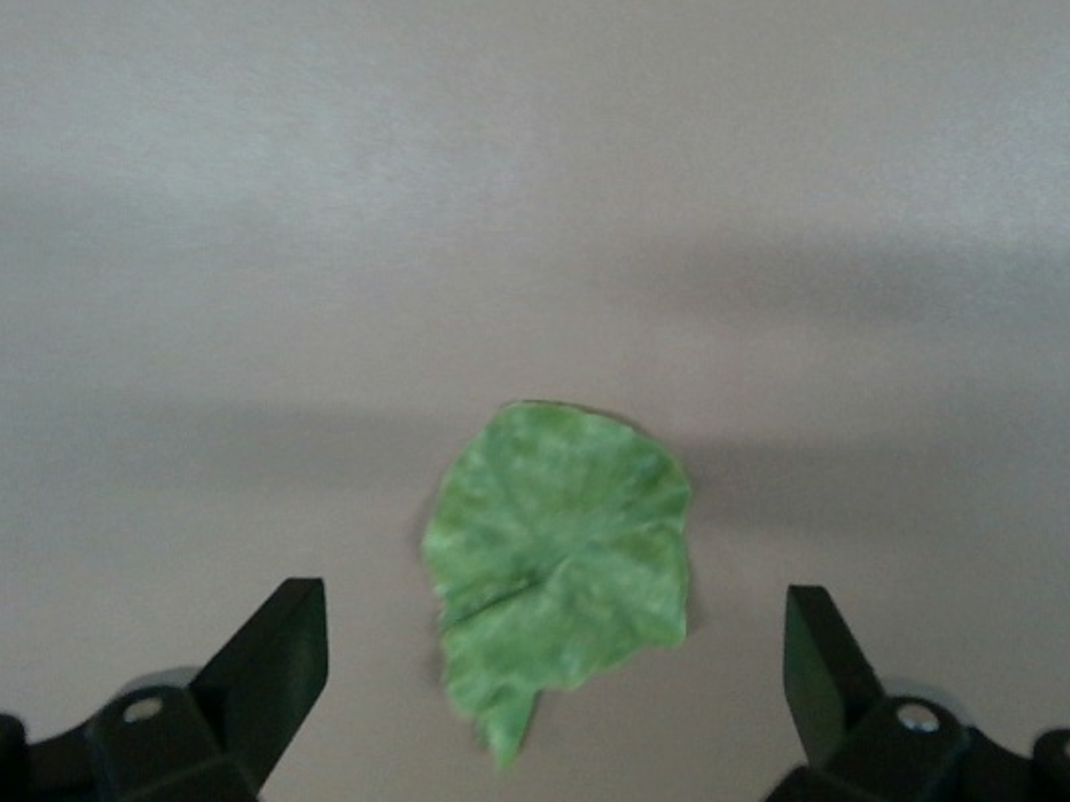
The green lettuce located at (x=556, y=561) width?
0.114 m

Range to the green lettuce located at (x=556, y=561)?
0.299 m

